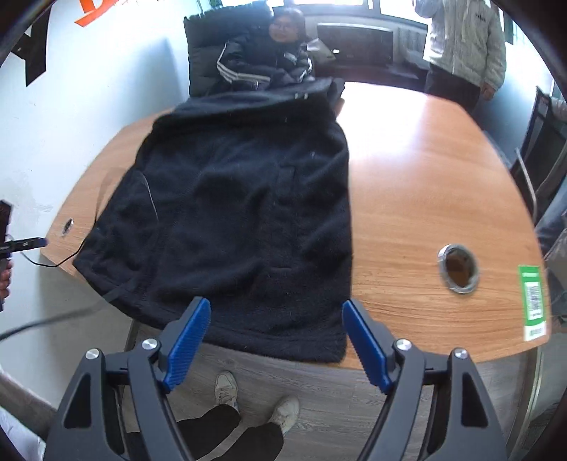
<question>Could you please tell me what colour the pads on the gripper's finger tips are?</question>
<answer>Blue</answer>
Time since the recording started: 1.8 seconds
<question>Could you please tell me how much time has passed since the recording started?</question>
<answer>1.8 seconds</answer>
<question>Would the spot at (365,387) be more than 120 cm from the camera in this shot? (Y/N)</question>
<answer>N.</answer>
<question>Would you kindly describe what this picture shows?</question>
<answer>A gripper with two fingers is in front of a wooden table with a dark garment spread out on it, with people around the far side of the room.</answer>
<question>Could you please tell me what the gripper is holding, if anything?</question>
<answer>Nothing, it is empty</answer>
